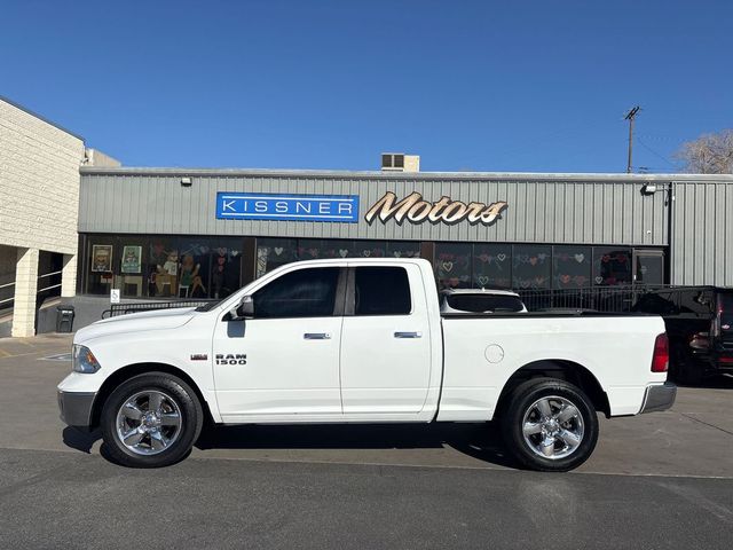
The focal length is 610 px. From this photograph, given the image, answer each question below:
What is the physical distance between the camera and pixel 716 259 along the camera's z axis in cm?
1797

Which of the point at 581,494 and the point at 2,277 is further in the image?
the point at 2,277

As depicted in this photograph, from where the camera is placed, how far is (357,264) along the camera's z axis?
5.97 m

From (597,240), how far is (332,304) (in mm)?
14485

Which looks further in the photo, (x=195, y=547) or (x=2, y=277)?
(x=2, y=277)

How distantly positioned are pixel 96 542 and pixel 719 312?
10.2m

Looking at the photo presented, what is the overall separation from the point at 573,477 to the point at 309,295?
9.72 feet

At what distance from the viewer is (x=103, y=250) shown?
64.6ft

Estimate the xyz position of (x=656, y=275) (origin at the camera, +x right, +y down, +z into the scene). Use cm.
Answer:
(869, 2, 1833)

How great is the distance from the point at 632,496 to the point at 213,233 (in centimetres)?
1586

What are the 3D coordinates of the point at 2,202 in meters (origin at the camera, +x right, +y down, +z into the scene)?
(-9.60, -1.92, 16.17)

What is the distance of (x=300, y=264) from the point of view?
5.95 metres

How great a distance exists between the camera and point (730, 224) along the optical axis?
59.0 ft

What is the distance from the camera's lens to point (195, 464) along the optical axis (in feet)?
19.0

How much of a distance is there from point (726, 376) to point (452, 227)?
8368mm

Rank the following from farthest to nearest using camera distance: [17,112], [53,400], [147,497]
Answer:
[17,112], [53,400], [147,497]

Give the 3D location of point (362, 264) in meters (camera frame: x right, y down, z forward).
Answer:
(-0.04, -0.11, 5.97)

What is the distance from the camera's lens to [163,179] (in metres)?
19.4

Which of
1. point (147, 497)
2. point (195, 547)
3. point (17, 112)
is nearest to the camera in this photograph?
point (195, 547)

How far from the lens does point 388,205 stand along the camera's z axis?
18.7 meters

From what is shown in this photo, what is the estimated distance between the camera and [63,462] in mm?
5820

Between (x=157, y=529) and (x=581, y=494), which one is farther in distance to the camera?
(x=581, y=494)

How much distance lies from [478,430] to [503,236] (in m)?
11.8
